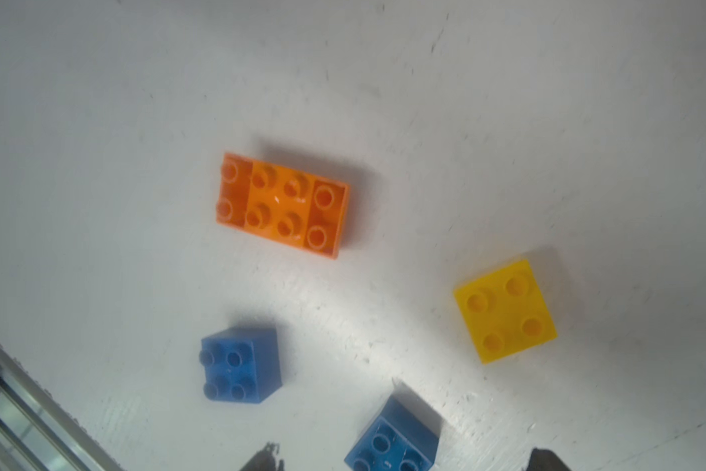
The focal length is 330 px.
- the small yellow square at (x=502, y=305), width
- Approximately 0.030 m.
